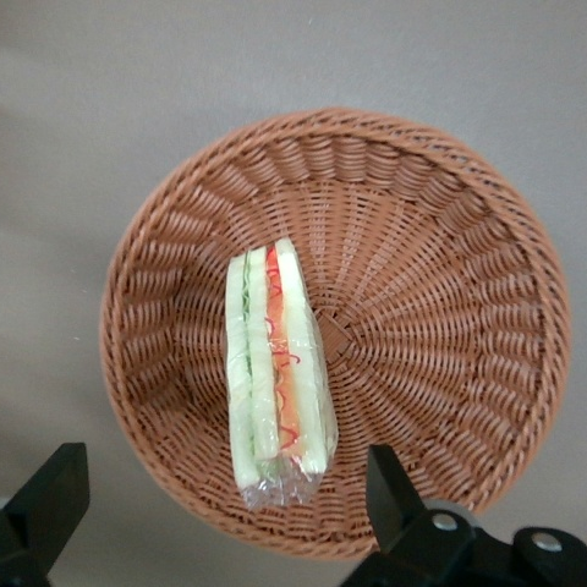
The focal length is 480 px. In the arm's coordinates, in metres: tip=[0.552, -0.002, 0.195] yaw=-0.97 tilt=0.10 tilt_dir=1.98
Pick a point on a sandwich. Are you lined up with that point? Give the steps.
Sandwich: pixel (278, 372)
Spot straight below the gripper: (260, 368)
Gap right in the image: about 0.010 m
Gap up in the image: about -0.002 m
Image right, in the arm's axes = (cos(yaw), sin(yaw)) = (cos(-0.97), sin(-0.97)) = (0.565, -0.825)
Image up, in the arm's axes = (-sin(yaw), cos(yaw)) = (0.825, 0.565)
Move = gap right * image right + gap up * image up = 0.010 * (0.565, -0.825) + (-0.002) * (0.825, 0.565) = (0.004, -0.009) m
New position = tip + move = (0.552, -0.002) + (0.004, -0.009) = (0.556, -0.011) m
Distance to move = sqrt(0.004^2 + (-0.009)^2) = 0.010 m
Lined up (within 0.02 m)? 0.010 < 0.02, so yes
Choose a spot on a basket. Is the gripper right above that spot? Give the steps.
Basket: pixel (457, 306)
Spot straight below the gripper: (260, 368)
Gap right in the image: about 0.128 m
Gap up in the image: about 0.021 m
Image right, in the arm's axes = (cos(yaw), sin(yaw)) = (cos(-0.97), sin(-0.97)) = (0.565, -0.825)
Image up, in the arm's axes = (-sin(yaw), cos(yaw)) = (0.825, 0.565)
Move = gap right * image right + gap up * image up = 0.128 * (0.565, -0.825) + 0.021 * (0.825, 0.565) = (0.090, -0.094) m
New position = tip + move = (0.552, -0.002) + (0.090, -0.094) = (0.642, -0.096) m
Distance to move = sqrt(0.090^2 + (-0.094)^2) = 0.130 m
Lined up (within 0.02 m)? 0.130 >= 0.02, so no
